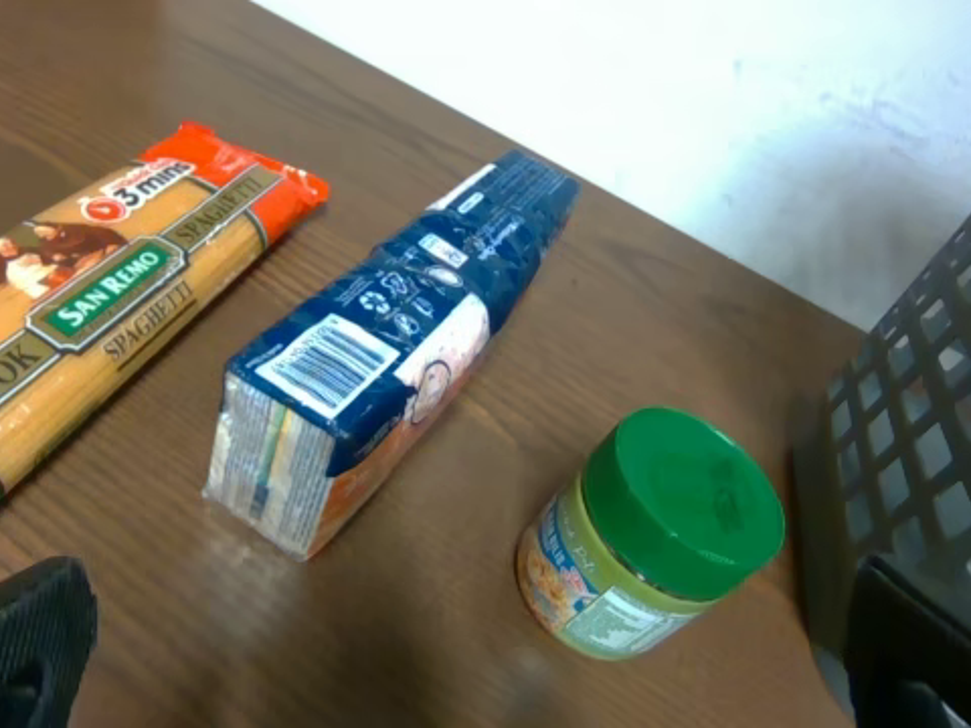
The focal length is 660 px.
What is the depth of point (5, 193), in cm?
33.9
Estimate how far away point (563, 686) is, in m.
0.250
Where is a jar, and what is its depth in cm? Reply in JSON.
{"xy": [658, 532], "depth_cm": 21.1}
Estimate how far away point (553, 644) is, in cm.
26.0
